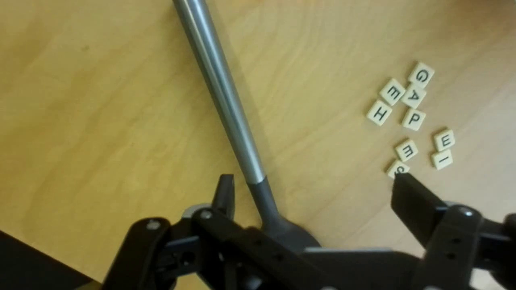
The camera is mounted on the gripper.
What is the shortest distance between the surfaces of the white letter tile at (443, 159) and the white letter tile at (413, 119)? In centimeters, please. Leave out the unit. 4
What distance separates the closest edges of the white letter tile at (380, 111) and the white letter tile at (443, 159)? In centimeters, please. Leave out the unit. 7
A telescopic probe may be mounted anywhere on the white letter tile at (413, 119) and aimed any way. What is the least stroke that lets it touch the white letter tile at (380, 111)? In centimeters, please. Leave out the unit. 2
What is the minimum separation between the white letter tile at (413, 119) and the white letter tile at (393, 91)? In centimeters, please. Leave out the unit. 2
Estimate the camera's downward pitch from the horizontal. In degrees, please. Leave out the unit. 67
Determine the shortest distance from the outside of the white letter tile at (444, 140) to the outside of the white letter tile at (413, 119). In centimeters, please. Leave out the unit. 2
